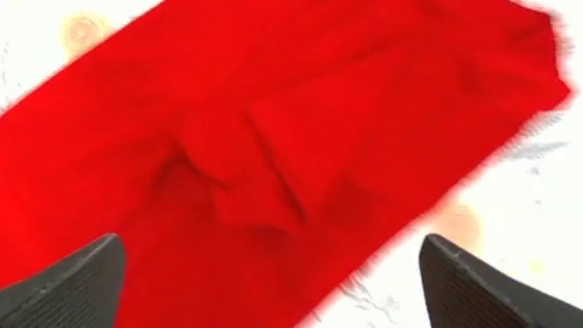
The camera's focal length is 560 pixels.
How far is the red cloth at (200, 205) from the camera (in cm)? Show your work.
Actual size ~ 22.8 cm
Edge pixels: (75, 62), (300, 320)
Size in the image = sqrt((300 - 75)**2 + (320 - 62)**2) = 342 px
Depth = focal length * actual size / size in the image = 560 * 22.8 / 342 = 37.3 cm
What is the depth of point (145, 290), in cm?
35.4
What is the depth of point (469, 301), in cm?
11.3
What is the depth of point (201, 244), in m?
0.360
